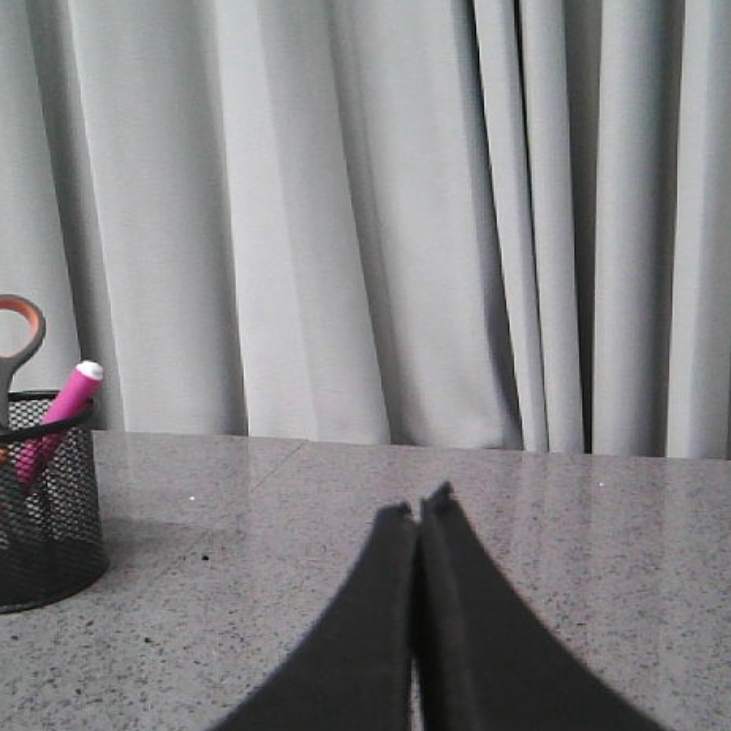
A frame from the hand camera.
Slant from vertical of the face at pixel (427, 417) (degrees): 3
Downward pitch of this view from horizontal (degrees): 12
